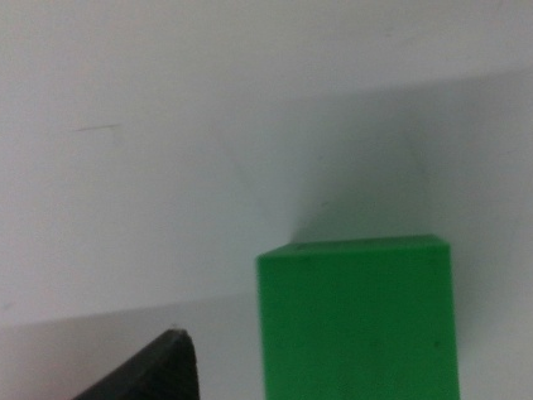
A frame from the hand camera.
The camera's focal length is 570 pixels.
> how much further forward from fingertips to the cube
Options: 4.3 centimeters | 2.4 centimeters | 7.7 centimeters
2.4 centimeters
